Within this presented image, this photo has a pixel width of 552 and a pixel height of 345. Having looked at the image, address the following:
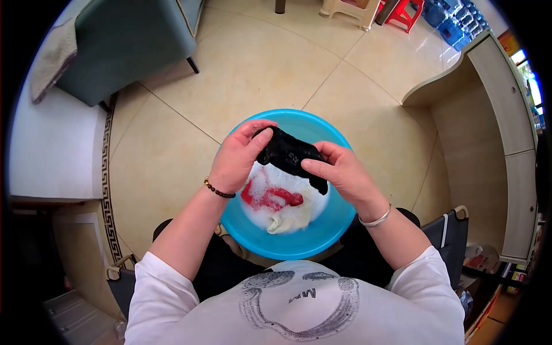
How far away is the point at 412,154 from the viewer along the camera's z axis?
2.513 ft

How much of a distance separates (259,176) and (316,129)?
0.686 ft

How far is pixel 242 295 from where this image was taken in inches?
8.81

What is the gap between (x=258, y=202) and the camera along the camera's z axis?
0.495 metres

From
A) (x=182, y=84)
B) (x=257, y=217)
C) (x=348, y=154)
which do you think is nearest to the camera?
(x=348, y=154)

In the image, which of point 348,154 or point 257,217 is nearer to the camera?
point 348,154

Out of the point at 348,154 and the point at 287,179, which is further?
the point at 287,179

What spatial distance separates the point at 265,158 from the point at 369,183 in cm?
15.8

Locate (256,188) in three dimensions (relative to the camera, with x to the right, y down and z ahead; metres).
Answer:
(-0.066, 0.042, 0.505)

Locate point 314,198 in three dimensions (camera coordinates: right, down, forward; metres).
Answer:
(0.104, 0.074, 0.517)

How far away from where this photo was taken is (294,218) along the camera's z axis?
0.508 m

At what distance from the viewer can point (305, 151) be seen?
254mm

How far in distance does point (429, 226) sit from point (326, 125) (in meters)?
0.558

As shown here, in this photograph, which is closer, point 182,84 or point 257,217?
point 257,217

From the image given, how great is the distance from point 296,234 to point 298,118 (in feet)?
1.022

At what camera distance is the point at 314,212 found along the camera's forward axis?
20.20 inches

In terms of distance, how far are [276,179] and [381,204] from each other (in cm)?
32.7

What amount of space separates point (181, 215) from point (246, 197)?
27.6cm

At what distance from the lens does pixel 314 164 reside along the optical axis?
0.814 feet

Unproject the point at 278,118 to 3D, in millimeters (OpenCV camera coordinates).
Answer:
(-2, -134, 419)

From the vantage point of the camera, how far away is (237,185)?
253mm

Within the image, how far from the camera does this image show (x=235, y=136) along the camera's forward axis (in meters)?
0.256

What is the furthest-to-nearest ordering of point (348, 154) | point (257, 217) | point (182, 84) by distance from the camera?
1. point (182, 84)
2. point (257, 217)
3. point (348, 154)
